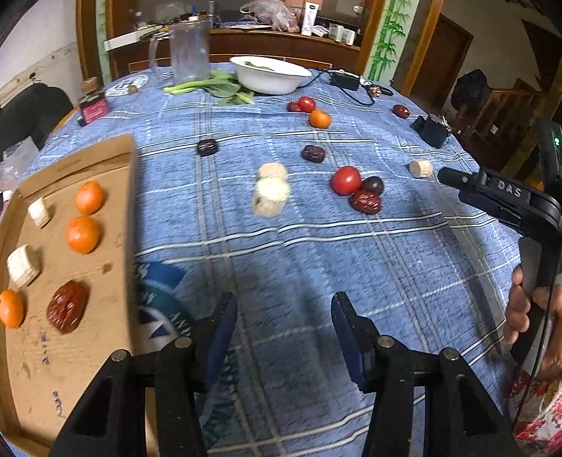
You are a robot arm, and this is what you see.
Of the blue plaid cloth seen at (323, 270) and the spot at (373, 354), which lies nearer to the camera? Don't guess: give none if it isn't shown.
The spot at (373, 354) is closer to the camera.
